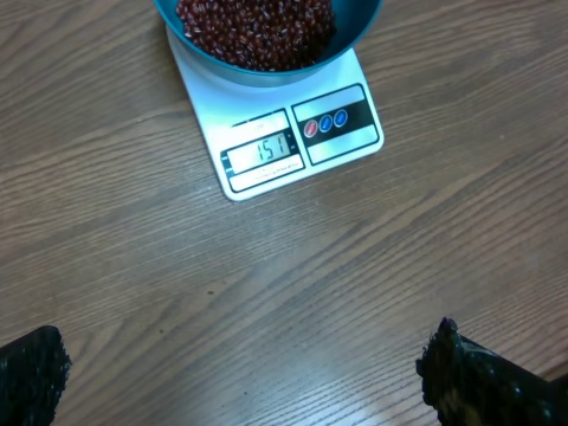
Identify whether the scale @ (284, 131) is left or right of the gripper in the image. Right.
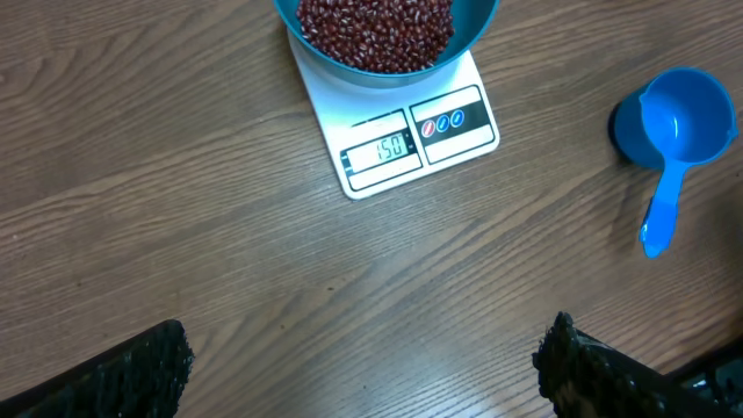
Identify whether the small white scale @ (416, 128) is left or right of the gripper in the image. Right.
